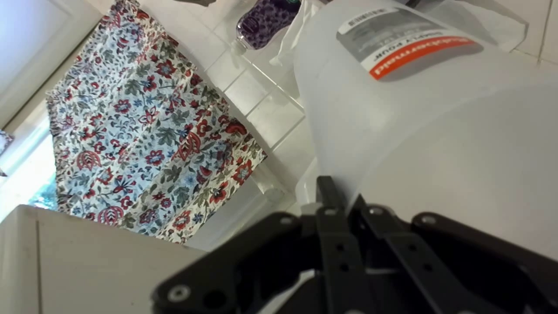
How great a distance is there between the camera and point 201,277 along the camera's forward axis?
9.0 centimetres

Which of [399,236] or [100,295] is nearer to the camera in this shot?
[399,236]

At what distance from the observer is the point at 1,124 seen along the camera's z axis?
1.77 meters

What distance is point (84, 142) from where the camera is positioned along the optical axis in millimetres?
820

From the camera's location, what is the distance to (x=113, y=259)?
31.1 centimetres

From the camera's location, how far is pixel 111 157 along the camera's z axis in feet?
2.59

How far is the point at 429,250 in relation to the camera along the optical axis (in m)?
0.10

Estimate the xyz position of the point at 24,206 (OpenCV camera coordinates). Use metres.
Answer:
(-0.220, 0.042, 0.275)

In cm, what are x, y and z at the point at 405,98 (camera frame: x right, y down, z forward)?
(5.2, -2.4, 13.3)

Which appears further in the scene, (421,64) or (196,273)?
(421,64)

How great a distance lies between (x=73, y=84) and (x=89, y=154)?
1.234 ft

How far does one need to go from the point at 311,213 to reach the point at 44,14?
5.972 ft

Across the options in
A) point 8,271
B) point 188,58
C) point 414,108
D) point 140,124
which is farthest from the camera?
point 188,58

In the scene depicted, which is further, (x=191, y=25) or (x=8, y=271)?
(x=191, y=25)

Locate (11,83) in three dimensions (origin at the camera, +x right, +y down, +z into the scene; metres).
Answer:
(-1.369, -0.374, 1.632)

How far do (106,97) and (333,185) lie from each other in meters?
0.92

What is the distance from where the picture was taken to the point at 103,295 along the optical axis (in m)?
0.27

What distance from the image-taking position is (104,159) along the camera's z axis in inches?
31.01

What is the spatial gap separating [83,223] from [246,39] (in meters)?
0.42

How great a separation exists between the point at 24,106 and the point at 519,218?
7.267 feet

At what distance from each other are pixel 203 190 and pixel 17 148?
1232 mm

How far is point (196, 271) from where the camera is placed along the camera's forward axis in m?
0.09

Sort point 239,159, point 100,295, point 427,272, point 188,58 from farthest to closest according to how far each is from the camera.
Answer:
point 188,58
point 239,159
point 100,295
point 427,272
